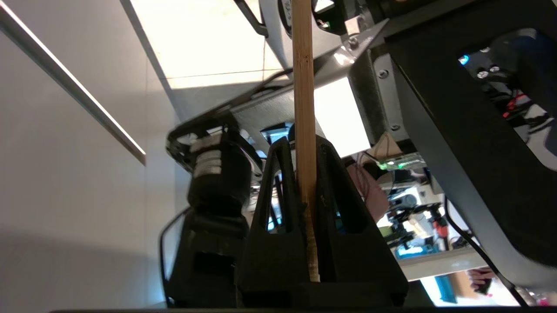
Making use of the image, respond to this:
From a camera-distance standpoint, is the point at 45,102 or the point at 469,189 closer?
the point at 469,189

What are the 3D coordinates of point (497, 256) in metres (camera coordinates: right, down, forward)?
(0.149, 0.064, 0.188)

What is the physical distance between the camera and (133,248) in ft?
1.887

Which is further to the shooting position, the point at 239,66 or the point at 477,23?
the point at 239,66

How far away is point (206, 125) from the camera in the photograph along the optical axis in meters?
0.375

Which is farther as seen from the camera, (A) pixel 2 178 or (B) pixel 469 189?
(A) pixel 2 178

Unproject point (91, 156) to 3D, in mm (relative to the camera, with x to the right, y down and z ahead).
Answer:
(-317, -11, 473)

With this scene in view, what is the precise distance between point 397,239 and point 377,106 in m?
1.921

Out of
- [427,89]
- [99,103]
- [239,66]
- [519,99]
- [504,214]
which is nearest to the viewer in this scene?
[504,214]

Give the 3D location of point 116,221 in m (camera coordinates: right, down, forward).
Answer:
(-0.303, 0.111, 0.524)

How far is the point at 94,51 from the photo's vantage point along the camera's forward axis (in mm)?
533

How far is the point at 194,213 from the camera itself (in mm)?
345

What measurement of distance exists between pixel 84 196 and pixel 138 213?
0.199 metres

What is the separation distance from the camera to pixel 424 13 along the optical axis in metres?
0.290

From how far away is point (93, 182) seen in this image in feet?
1.531

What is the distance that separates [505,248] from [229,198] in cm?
27.0

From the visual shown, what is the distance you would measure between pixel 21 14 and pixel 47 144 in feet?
0.550

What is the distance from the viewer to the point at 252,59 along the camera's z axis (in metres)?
0.964

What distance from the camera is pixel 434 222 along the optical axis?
5.819ft

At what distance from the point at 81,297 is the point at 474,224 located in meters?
0.488

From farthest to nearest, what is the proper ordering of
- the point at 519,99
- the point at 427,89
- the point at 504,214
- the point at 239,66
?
1. the point at 239,66
2. the point at 519,99
3. the point at 427,89
4. the point at 504,214

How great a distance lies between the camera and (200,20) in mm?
823

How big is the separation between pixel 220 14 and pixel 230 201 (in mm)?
674
